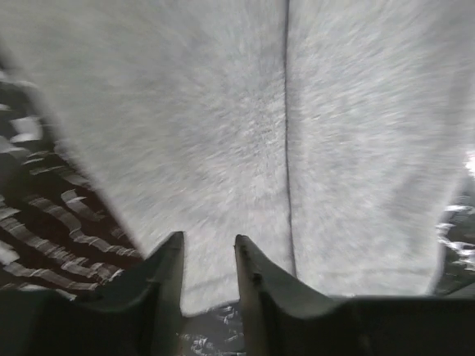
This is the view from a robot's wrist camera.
Question: Checking alignment with the grey cloth @ (303, 126): does the arm go left or right? Reply in plain English.
Answer: It's right for the grey cloth @ (303, 126).

Question: What's the approach-axis offset to the grey cloth @ (303, 126) from the fingertips in cm? Reply in plain English.
Answer: About 5.5 cm along the axis.

